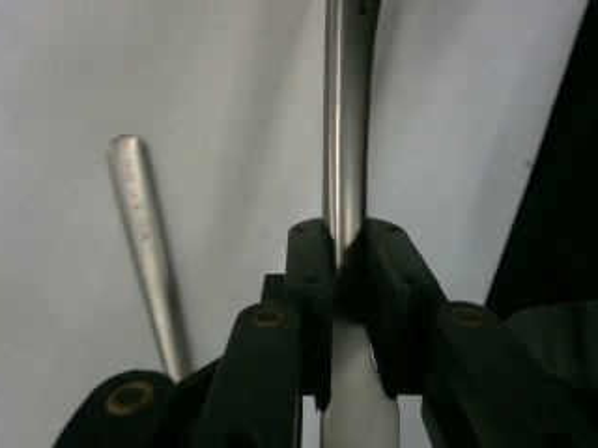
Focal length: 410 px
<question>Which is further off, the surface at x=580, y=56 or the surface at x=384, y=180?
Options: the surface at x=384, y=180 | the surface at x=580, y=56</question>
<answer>the surface at x=580, y=56</answer>
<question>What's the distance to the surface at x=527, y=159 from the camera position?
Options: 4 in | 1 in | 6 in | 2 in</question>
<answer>6 in</answer>
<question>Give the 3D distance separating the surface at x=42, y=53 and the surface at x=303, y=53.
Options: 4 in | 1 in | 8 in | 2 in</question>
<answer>4 in</answer>
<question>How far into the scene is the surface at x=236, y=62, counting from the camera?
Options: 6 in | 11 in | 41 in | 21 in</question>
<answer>6 in</answer>
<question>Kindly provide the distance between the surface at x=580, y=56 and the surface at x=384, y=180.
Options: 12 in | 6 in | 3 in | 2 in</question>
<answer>6 in</answer>
